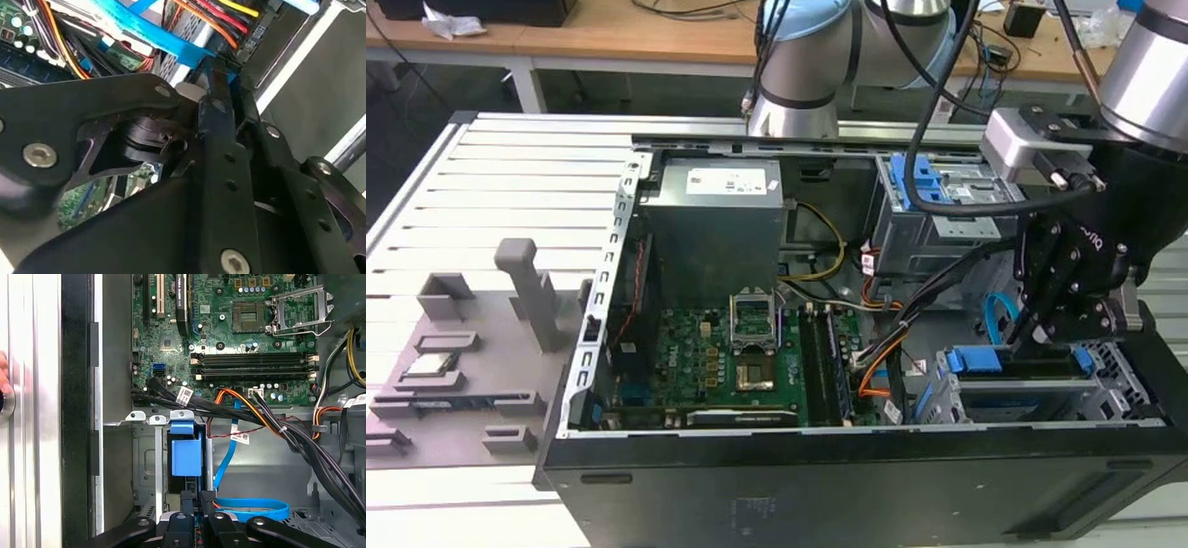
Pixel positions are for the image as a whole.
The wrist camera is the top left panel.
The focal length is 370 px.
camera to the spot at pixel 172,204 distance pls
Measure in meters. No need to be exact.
0.08 meters
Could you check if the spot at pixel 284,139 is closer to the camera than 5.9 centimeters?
no
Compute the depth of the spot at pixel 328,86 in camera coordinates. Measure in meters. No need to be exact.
0.22 meters
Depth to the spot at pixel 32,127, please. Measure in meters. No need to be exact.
0.08 meters
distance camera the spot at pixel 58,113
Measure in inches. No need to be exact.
3 inches
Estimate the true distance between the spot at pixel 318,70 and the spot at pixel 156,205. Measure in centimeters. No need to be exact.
20 centimeters
